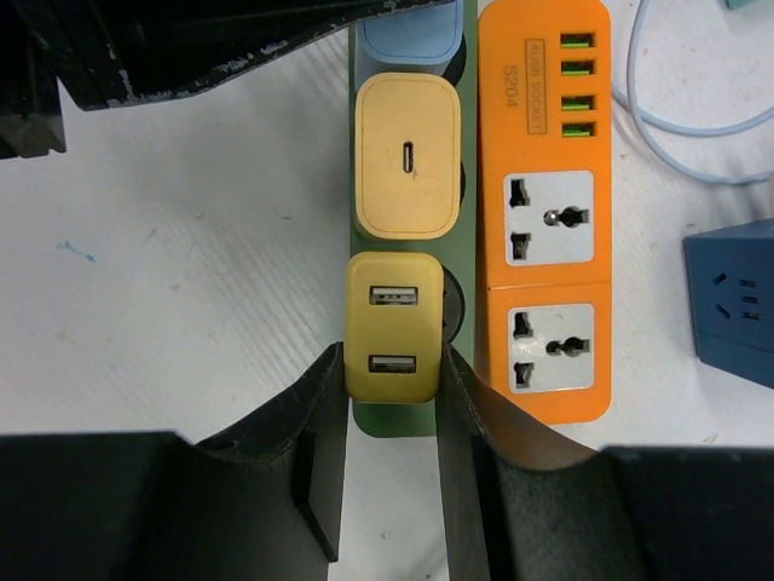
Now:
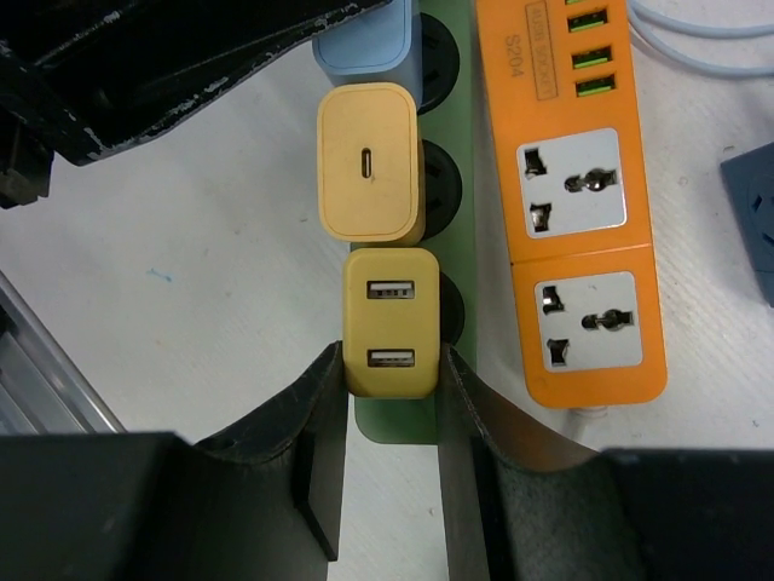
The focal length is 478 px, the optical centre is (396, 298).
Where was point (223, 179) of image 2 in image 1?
[188, 151]
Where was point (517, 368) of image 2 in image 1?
hidden
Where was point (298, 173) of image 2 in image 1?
[288, 164]
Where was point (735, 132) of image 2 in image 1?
[696, 213]
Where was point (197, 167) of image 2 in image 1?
[155, 129]
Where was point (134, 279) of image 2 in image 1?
[36, 251]
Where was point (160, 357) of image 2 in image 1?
[62, 354]
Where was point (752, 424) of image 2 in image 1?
hidden
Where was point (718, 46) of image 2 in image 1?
[695, 138]
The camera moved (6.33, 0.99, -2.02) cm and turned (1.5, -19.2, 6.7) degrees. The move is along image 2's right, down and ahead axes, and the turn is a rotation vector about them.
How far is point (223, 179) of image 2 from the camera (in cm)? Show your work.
Match in image 1: (188, 151)
Lens distortion: small
Without the rotation = (188, 151) rotated by (-1.5, 19.2, -6.7) degrees = (347, 190)
Shift in x = 347 - 223 = 124 px
Pixels from centre = 347 - 396 = -49 px
Depth = (focal length * move right - pixels from centre * move ahead) / shift = (478 * 6.33 - (-49) * (-2.02)) / 124 = (3025.74 - 98.98) / 124 = 2926.76 / 124 = 23.6 cm
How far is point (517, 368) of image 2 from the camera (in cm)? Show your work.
Match in image 1: hidden, so can't triangulate
Estimated depth ~ 20.7 cm
